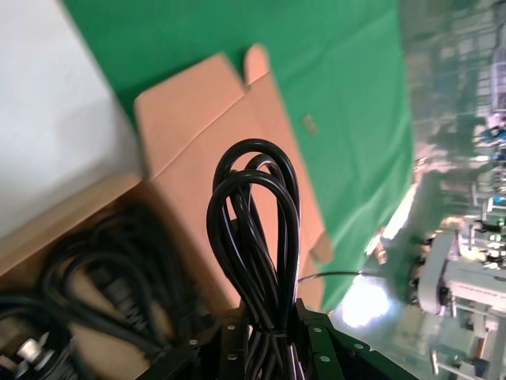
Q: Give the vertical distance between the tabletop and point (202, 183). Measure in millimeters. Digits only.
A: 38
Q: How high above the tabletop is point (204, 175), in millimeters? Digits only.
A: 36
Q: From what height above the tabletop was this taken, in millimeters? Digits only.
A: 244
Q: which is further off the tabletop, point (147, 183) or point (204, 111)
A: point (147, 183)
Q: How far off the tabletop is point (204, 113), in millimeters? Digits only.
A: 23
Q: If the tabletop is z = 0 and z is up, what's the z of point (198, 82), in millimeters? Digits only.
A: 19
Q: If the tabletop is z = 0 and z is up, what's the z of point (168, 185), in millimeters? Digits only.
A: 50
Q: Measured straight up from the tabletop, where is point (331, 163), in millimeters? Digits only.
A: 0
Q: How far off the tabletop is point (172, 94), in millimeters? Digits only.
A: 31
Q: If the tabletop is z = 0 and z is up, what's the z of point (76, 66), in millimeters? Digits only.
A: 0
